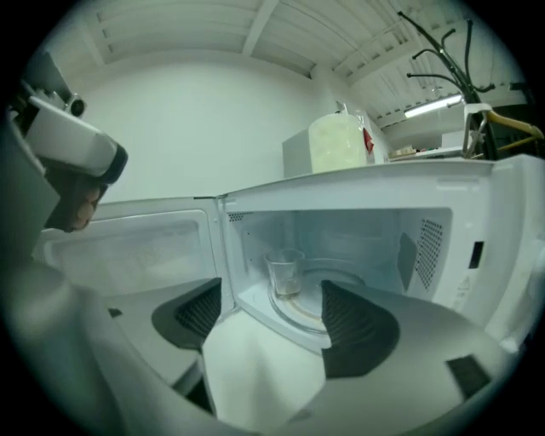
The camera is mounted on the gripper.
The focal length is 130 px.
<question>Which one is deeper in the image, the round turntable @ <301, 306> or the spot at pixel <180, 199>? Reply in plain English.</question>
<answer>Of the spot at pixel <180, 199> and the round turntable @ <301, 306>, the more remote from the camera is the round turntable @ <301, 306>.</answer>
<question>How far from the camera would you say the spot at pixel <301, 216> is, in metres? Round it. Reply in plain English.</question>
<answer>The spot at pixel <301, 216> appears at a camera distance of 0.43 m.</answer>
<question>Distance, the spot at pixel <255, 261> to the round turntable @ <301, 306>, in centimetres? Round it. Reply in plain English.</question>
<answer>Between the spot at pixel <255, 261> and the round turntable @ <301, 306>, the distance is 14 cm.</answer>
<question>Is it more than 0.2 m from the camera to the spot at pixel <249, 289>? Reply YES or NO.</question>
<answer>YES</answer>
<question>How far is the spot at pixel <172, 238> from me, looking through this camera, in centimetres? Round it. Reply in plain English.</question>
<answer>The spot at pixel <172, 238> has a depth from the camera of 17 cm.</answer>
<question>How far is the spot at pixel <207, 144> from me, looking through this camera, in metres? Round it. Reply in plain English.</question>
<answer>Seen from the camera, the spot at pixel <207, 144> lies at a depth of 0.79 m.</answer>
